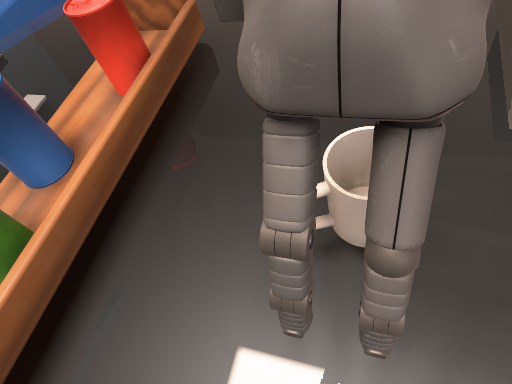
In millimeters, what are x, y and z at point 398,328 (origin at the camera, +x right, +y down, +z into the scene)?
(54, 51, 137)

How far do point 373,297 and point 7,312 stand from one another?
0.31m

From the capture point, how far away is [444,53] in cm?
8.2

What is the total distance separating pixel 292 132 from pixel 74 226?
1.047ft

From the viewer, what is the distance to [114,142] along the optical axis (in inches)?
15.89

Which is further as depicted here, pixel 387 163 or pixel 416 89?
pixel 387 163

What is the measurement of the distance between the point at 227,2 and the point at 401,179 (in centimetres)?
8.1

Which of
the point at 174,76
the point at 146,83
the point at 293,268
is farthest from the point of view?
the point at 174,76

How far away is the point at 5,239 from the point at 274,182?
1.049ft

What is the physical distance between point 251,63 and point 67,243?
0.33 metres

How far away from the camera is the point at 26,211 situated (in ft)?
1.37

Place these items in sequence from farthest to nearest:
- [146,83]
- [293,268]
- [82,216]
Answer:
[146,83] > [82,216] > [293,268]

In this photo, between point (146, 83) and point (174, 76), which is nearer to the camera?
point (146, 83)

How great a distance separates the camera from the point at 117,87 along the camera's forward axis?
49.2cm

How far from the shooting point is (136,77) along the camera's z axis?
1.459 ft

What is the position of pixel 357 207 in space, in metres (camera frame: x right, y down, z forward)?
(0.076, 0.012, 0.272)

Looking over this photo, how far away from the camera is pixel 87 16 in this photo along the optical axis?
0.41 m

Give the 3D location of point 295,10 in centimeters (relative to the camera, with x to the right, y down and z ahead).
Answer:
(0.9, -4.0, 8.0)

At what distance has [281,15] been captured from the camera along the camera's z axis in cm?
8.3

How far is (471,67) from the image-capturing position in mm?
88

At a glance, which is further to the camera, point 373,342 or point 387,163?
point 373,342

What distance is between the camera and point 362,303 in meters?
0.14

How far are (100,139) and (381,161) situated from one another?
35.1cm
